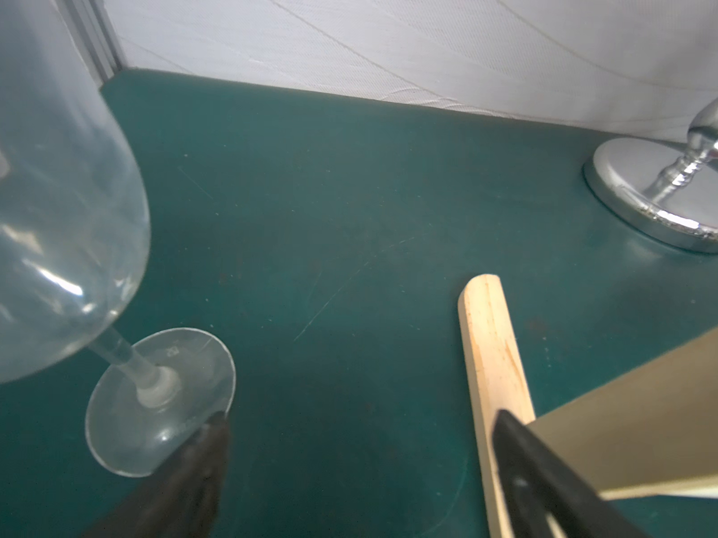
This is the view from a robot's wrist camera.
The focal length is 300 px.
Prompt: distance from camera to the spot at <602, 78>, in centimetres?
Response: 35.9cm

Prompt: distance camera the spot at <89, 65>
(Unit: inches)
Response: 12.5in

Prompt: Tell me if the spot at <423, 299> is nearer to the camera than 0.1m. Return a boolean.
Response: false

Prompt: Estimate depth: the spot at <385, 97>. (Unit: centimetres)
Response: 36.7cm

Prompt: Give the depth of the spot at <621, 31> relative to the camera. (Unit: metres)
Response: 0.323m

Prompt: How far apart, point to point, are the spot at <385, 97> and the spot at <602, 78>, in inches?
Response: 10.4in

